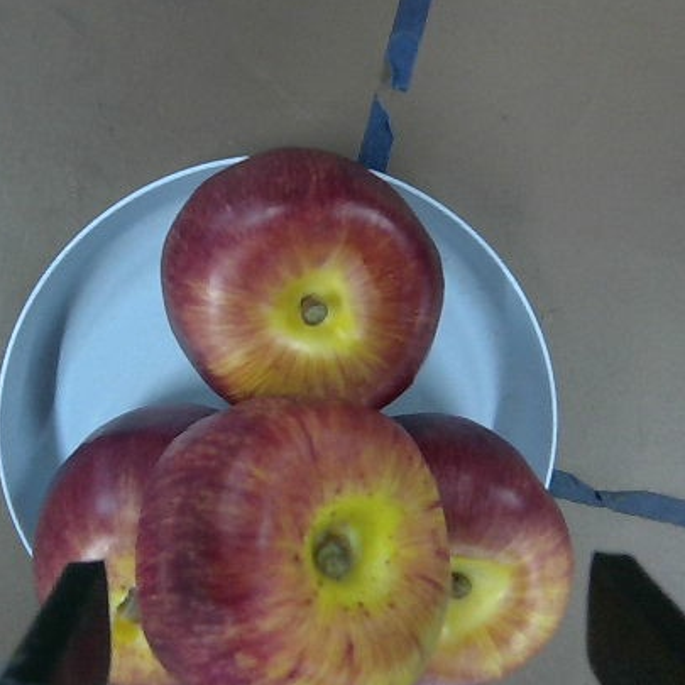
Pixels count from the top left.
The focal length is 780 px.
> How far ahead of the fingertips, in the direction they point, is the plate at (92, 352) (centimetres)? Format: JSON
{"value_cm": 10.7}
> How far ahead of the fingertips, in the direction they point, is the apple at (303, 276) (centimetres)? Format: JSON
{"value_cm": 4.0}
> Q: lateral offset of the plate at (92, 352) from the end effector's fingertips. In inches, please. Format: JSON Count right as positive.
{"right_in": -3.1}
